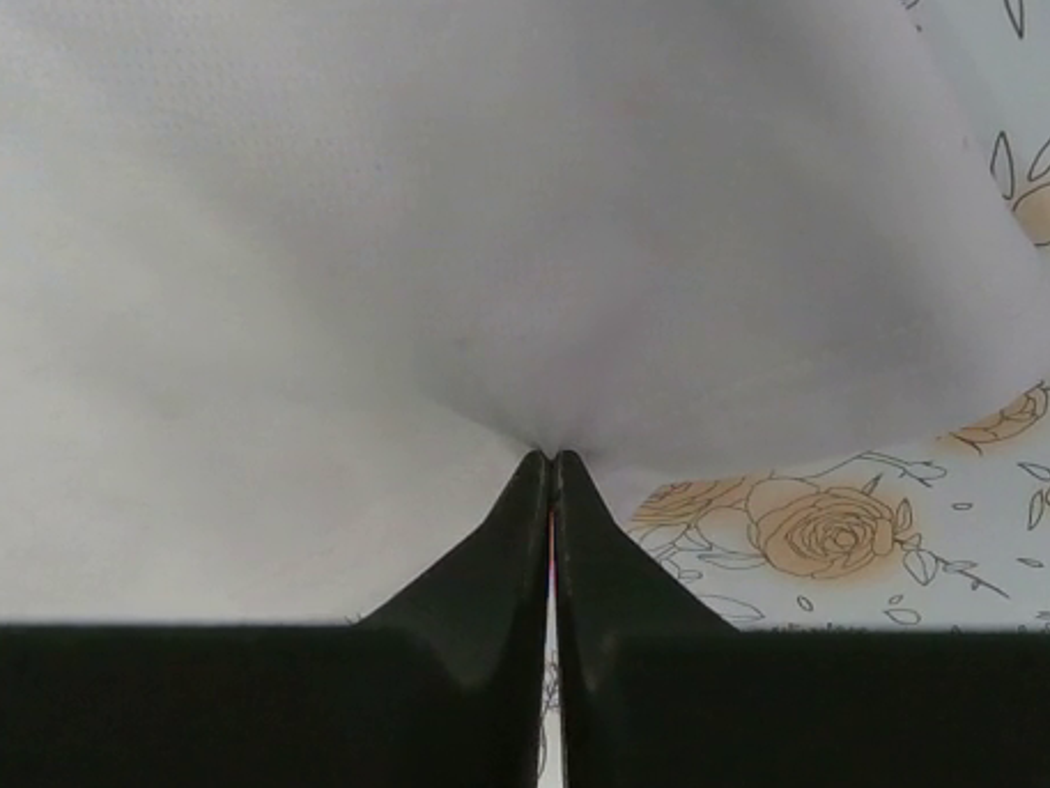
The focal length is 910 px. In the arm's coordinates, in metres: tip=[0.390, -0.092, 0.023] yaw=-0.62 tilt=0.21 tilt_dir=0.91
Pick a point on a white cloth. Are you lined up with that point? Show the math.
White cloth: at (306, 155)
Spot straight below the gripper: (551, 421)
Error right in the image ~ -0.035 m
Error up in the image ~ 0.050 m
Image right, in the arm's axes = (cos(yaw), sin(yaw)) = (cos(-0.62), sin(-0.62)) = (0.814, -0.581)
Image up, in the arm's axes = (-sin(yaw), cos(yaw)) = (0.581, 0.814)
Move = error right * image right + error up * image up = -0.035 * (0.814, -0.581) + 0.050 * (0.581, 0.814) = (0.001, 0.061) m
Target = tip + move = (0.390, -0.092) + (0.001, 0.061) = (0.391, -0.031) m
Length of the move = sqrt(0.001**2 + 0.061**2) = 0.061 m
Lined up (within 0.02 m)? 0.061 >= 0.02, so no
